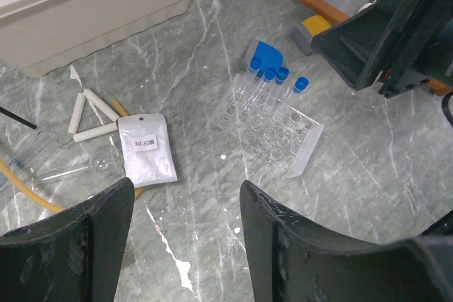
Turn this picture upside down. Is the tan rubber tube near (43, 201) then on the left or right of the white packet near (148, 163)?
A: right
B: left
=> A
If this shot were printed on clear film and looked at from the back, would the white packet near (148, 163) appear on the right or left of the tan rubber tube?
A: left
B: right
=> A
